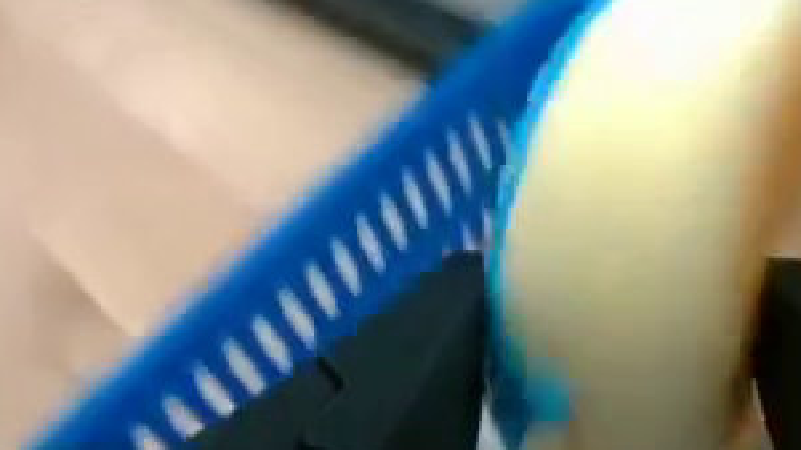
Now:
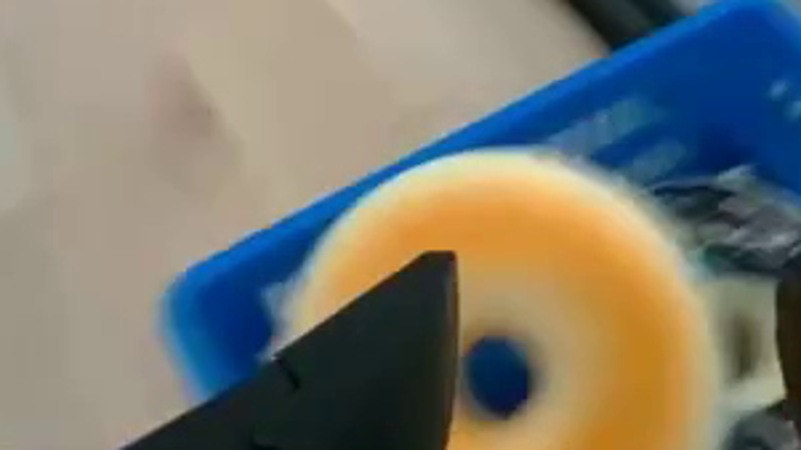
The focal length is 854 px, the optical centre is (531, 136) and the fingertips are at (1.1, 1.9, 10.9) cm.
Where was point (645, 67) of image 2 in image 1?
[477, 85]
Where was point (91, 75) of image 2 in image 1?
out of view
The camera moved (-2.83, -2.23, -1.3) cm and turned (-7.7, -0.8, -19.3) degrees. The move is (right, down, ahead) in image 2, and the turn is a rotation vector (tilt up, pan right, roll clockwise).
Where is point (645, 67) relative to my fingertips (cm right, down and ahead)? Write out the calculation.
Match in image 1: (477, 85)
Lens distortion: small
Corrected for the turn = (477, 85) rotated by (7.7, 0.8, 19.3) degrees = (528, -43)
Shift in x = 528 − 645 = -117 px
Pixels from centre = 528 − 531 = -3 px
Depth = (focal length × move right − pixels from centre × move ahead) ÷ shift = (854 × (-2.83) − (-3) × (-1.3)) ÷ (-117) = (-2416.82 − 3.9) ÷ (-117) = -2420.72 ÷ (-117) = 20.7 cm
Right of the camera = (x − centre x) × depth ÷ focal length = (645 − 531) × 20.7 ÷ 854 = 2.8 cm
Down from the camera = (y − centre y) × depth ÷ focal length = (67 − 136) × 20.7 ÷ 854 = -1.7 cm
From the fingertips = (right, down, depth) − fingertips = (2.8, -1.7, 20.7) − (1.1, 1.9, 10.9) = (1.7, -3.6, 9.8) cm
Between the fingers? no
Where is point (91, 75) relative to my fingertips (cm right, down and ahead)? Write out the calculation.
Match in image 1: out of view, so can't triangulate
Depth by eye ≈ 25.3 cm
Right of the camera = (x − centre x) × depth ÷ focal length = (91 − 531) × 25.3 ÷ 854 = -13.0 cm
Down from the camera = (y − centre y) × depth ÷ focal length = (75 − 136) × 25.3 ÷ 854 = -1.8 cm
From the fingertips = (right, down, depth) − fingertips = (-13.0, -1.8, 25.3) − (1.1, 1.9, 10.9) = (-14.1, -3.7, 14.4) cm
Between the fingers? no
